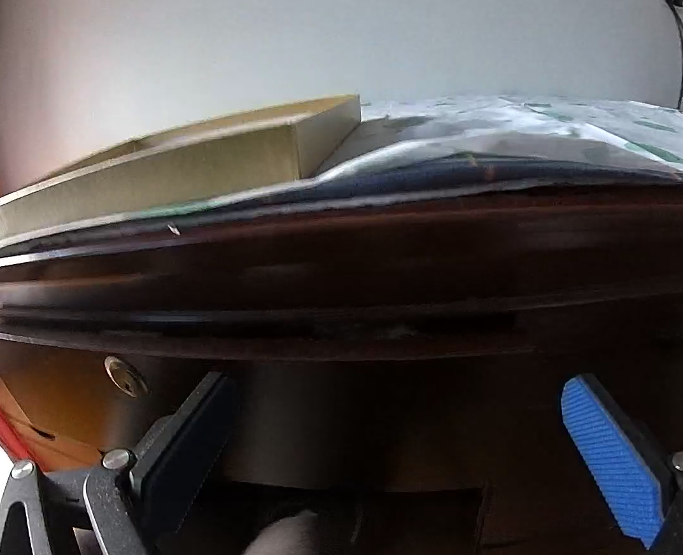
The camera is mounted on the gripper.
Input: Depth-wise, pixel [398, 164] or pixel [424, 35]: which comes first? Answer in a sentence.
Output: Of pixel [398, 164] and pixel [424, 35], nearest the camera position is pixel [398, 164].
Input: Range to pixel [647, 268]? Answer in a sentence.
Output: The distance between the lens and pixel [647, 268] is 131 mm.
Input: Which one's nearer, pixel [321, 248] or pixel [477, 94]? Answer in a sentence.
Output: Depth-wise, of pixel [321, 248] and pixel [477, 94], the nearer is pixel [321, 248].
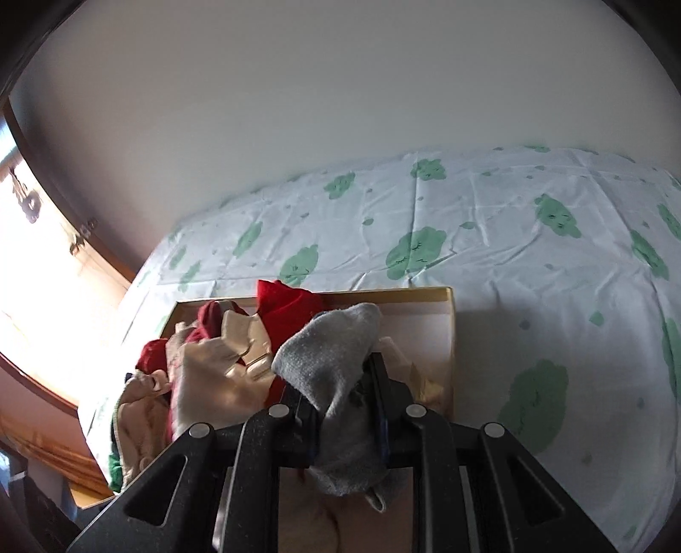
Input: Depth-wise, pixel [442, 98] or pixel [129, 307]: which comes first? Answer in a sentence.
Output: Of pixel [442, 98] and pixel [129, 307], nearest the camera position is pixel [442, 98].
Input: Range to pixel [393, 220]? Answer in a sentence.
Output: The distance between the lens and pixel [393, 220] is 262 mm.
Input: Which one's nearer, pixel [222, 87] or pixel [478, 470]? Answer in a sentence.
Output: Depth-wise, of pixel [222, 87] and pixel [478, 470], the nearer is pixel [478, 470].
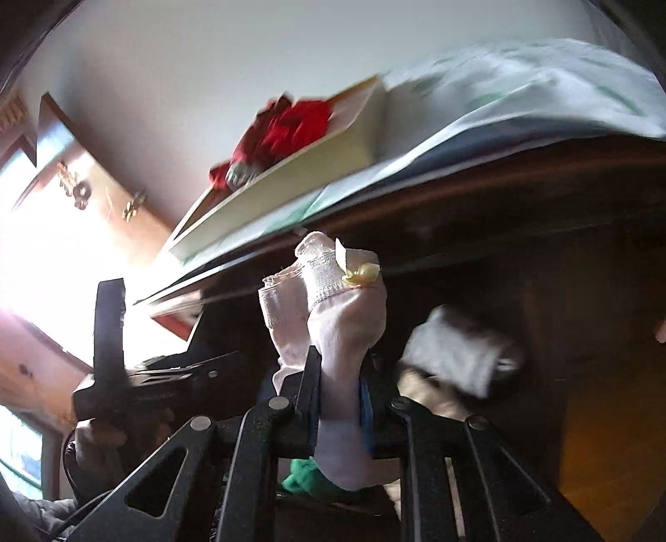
Input: Depth-wise, pixel [266, 157] or pixel [344, 441]: which comes first? Answer in a sentence.
Output: Of pixel [266, 157] and pixel [344, 441], nearest the camera position is pixel [344, 441].
Input: Range to pixel [343, 374]? Answer in a sentence.
Output: The distance between the lens and pixel [343, 374] is 98 mm.
Input: Which one's nearer, pixel [327, 91] or pixel [468, 448]? Answer in a sentence.
Output: Depth-wise, of pixel [327, 91] and pixel [468, 448], the nearer is pixel [468, 448].
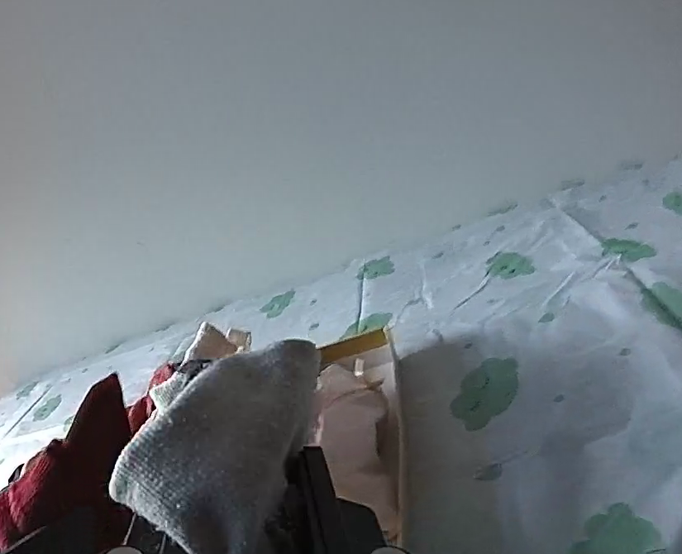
Input: Depth-wise, pixel [473, 255] or pixel [331, 180]: which comes first? Answer in a sentence.
Output: Of pixel [473, 255] and pixel [331, 180], nearest the camera position is pixel [473, 255].
Input: Range to pixel [412, 236]? Answer in a sentence.
Output: The distance between the lens and pixel [412, 236] is 625 mm.
Input: Which one's nearer, pixel [583, 461] or pixel [528, 246]? Answer in a sentence.
Output: Depth-wise, of pixel [583, 461] and pixel [528, 246], the nearer is pixel [583, 461].
